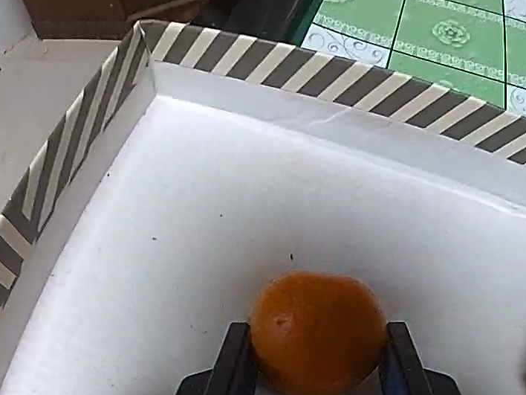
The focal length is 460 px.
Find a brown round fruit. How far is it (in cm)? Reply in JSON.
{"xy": [320, 335], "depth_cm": 10.6}
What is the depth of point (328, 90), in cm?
14.8
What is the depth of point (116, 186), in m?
0.15
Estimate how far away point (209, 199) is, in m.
0.15
